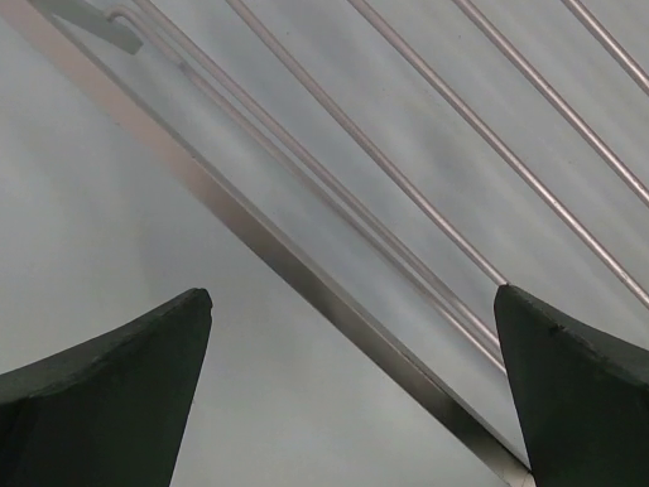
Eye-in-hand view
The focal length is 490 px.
Prompt: depth of the spot at pixel (270, 481)
Response: roughly 0.226 meters

Prompt: Camera-to-spot at pixel (607, 3) range?
Response: roughly 0.185 meters

Prompt: What's the length of the vector from the spot at pixel (494, 268) to the spot at pixel (375, 284)?
Response: roughly 0.051 meters

Prompt: How far apart are the spot at pixel (607, 3) and the spot at pixel (188, 449) in real space, point to point?
Response: roughly 0.258 meters

Prompt: Less than 0.35 meters between the lens and the spot at pixel (427, 128)? Yes or no?
Response: yes

